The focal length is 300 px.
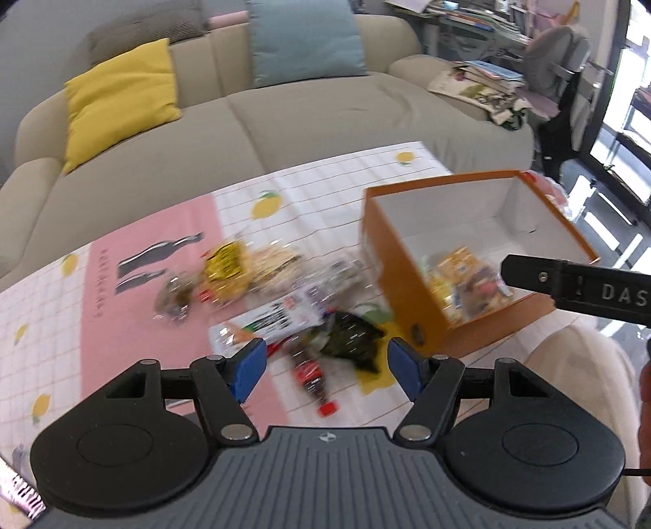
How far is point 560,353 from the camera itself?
0.243m

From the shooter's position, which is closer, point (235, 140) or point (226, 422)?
point (226, 422)

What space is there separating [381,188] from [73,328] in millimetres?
536

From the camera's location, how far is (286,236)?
0.485 metres

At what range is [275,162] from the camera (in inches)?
25.73

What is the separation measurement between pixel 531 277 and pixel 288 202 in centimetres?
44.8

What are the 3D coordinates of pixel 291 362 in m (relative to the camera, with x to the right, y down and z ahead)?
(-0.043, 0.109, 0.353)

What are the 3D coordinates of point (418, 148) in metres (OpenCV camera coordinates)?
(0.222, -0.301, 0.670)

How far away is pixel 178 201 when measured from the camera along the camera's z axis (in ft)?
1.851

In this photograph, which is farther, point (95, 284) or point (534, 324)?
point (95, 284)

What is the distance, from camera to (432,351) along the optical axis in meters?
0.295

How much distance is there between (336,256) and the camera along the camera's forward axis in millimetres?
454

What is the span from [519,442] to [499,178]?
0.486m

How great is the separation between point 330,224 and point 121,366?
39.6 centimetres

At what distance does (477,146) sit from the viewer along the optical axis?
32.30 inches

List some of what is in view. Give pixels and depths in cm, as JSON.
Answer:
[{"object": "orange box", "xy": [411, 285], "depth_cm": 31.4}, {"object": "dark pack", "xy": [349, 337], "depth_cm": 34.6}]

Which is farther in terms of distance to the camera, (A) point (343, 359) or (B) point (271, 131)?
(B) point (271, 131)

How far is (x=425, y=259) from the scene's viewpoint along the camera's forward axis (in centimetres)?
44.7
